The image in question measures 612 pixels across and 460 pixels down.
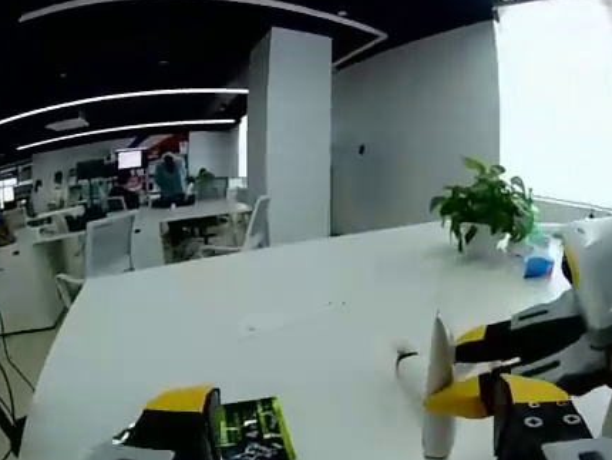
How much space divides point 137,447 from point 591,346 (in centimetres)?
22.1

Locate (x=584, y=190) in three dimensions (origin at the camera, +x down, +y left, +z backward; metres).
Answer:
(-0.351, -2.102, -1.571)

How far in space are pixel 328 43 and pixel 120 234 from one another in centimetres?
294.2

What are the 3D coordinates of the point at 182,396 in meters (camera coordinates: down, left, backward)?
(0.058, 0.047, -0.091)

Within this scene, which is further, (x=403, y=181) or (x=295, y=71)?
(x=403, y=181)

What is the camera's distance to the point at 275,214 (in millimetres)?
3145

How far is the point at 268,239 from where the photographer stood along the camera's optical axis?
124.40 inches

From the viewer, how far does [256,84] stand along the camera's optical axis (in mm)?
3137

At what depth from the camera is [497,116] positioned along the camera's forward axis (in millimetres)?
2161

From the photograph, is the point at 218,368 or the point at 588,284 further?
the point at 218,368

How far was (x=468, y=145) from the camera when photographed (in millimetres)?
2473

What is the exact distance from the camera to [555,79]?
160.5 centimetres

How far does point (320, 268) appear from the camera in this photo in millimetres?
939

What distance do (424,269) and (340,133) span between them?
12.049 ft

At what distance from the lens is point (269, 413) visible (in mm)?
354

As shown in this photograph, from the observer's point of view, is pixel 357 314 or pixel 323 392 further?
pixel 357 314

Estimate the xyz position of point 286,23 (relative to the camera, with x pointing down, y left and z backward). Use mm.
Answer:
(-2379, 325, -2915)

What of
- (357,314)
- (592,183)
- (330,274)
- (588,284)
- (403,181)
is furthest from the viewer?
(403,181)

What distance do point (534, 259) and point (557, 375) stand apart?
81.6cm

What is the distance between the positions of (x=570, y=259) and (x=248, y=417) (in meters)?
0.399

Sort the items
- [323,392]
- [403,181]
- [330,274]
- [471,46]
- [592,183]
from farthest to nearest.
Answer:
[403,181] > [471,46] > [592,183] > [330,274] > [323,392]

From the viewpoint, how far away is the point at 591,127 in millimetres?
1423

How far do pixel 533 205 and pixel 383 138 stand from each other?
8.883 feet
